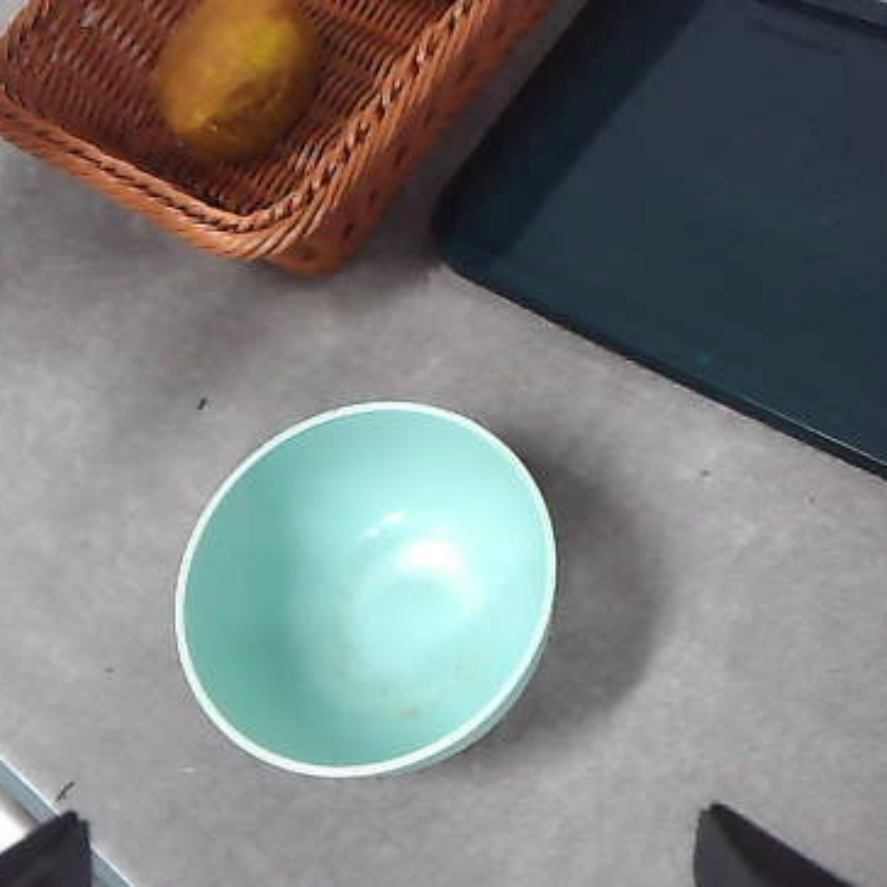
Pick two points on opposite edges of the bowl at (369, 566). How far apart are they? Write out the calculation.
Physical span ≈ 12.1 cm
Edges: (176, 589), (554, 589)
Span in pixels = 554 - 176 = 378 px
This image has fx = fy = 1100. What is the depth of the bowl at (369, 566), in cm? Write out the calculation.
Distance = focal length × physical span / span in pixels = 1100 × 12.1 / 378 = 35.2 cm
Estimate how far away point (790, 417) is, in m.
0.355
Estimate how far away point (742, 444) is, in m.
0.366
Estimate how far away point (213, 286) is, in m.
0.459
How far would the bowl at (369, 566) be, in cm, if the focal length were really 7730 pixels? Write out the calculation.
Distance = focal length × physical span / span in pixels = 7730 × 12.1 / 378 = 247.4 cm
